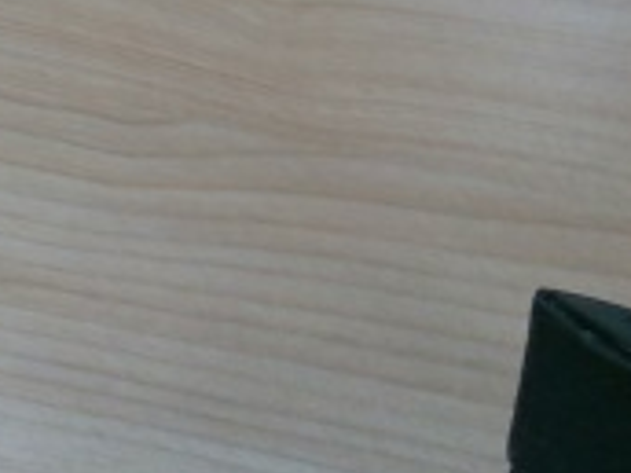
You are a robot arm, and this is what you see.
**How far into the scene is point (548, 247), counting from the camera?**
approximately 7.3 in

**Please report the distance between the lens and point (357, 416).**
approximately 6.1 in

**Taking depth into account, what's the distance between point (460, 397) and point (108, 130)?**
approximately 3.8 in

**Distance from camera to point (603, 71): does it exceed 10 in?**
no

**From this vantage point, how far off is point (559, 155)?**
approximately 7.9 in

